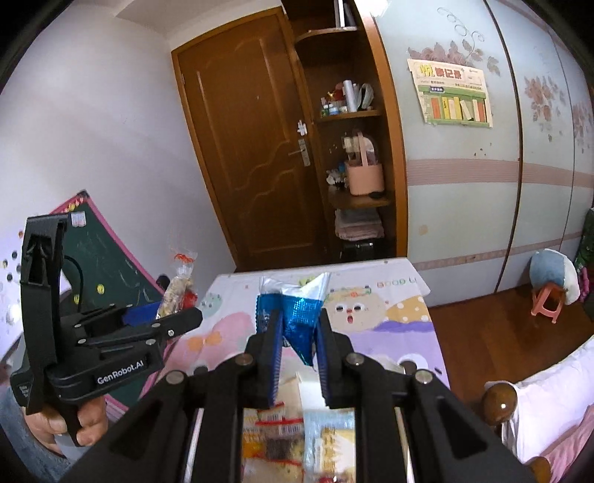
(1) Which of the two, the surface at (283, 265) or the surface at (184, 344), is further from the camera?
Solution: surface at (283, 265)
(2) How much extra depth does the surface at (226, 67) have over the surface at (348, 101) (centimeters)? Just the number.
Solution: 24.4
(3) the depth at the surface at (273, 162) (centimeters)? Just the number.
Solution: 149.0
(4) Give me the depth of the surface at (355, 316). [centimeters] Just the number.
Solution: 51.2
